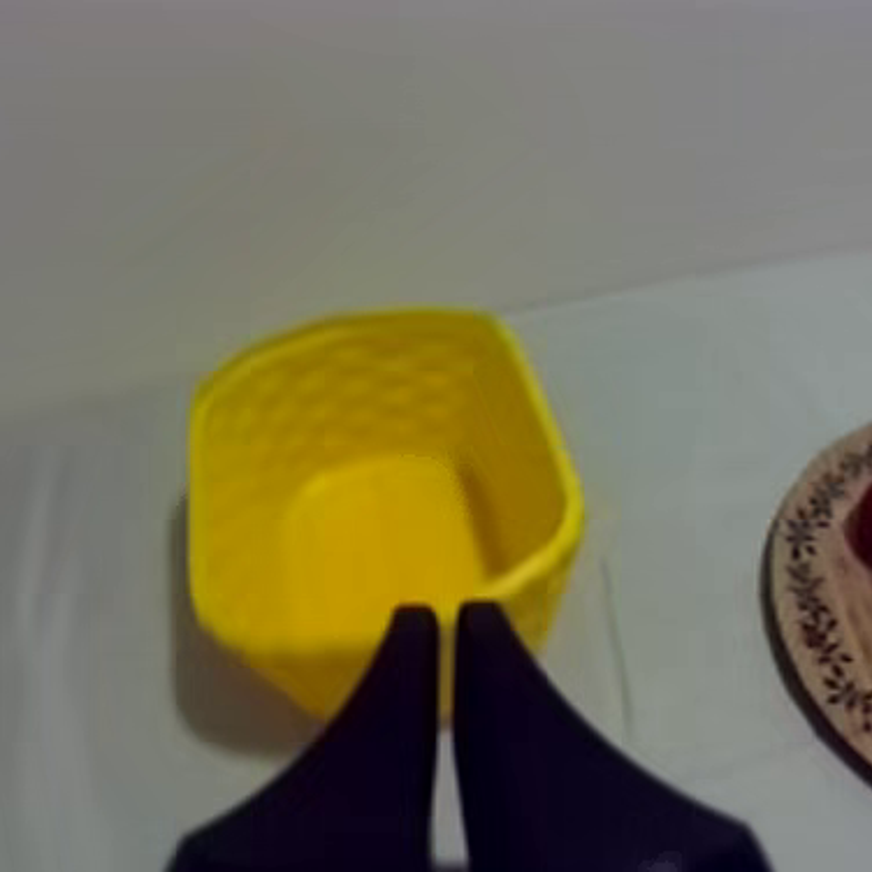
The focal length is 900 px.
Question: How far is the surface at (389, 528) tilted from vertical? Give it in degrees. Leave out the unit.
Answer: 88

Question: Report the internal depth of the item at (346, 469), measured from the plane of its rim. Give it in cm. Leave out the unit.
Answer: 11.6

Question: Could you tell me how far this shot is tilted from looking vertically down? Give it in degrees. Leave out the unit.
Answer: 47

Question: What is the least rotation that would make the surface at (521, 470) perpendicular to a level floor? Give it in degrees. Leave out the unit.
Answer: 10

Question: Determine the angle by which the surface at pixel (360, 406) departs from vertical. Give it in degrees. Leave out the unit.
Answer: 8

